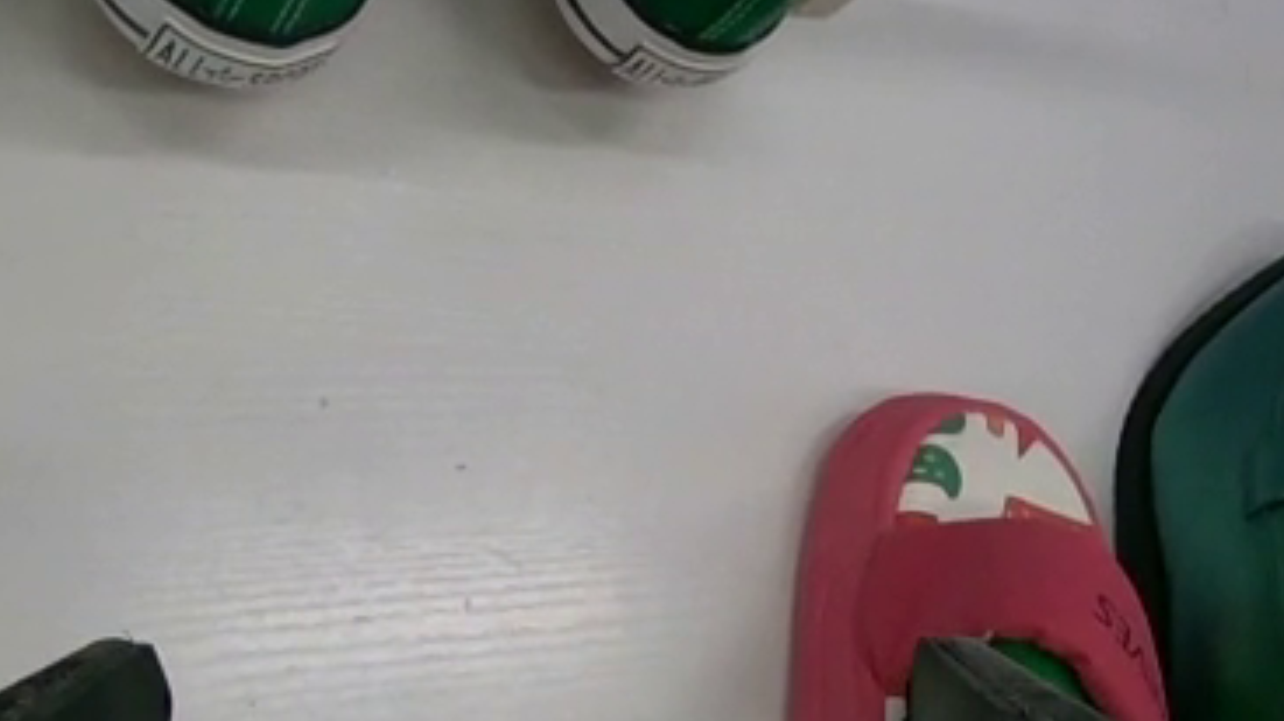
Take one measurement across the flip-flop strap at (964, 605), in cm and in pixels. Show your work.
Physical span ~ 7.2 cm
Opposite edges: (865, 587), (1147, 638)
Span in the image = sqrt((1147 - 865)**2 + (638 - 587)**2) = 287 px
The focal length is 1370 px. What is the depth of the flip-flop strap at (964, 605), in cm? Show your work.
Distance from the camera = focal length * physical span / span in the image = 1370 * 7.2 / 287 = 34.4 cm
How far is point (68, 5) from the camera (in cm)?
32.5
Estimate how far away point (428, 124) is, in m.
0.367
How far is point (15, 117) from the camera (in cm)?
31.4
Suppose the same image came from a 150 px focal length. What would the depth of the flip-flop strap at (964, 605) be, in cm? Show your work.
Distance from the camera = focal length * physical span / span in the image = 150 * 7.2 / 287 = 3.8 cm
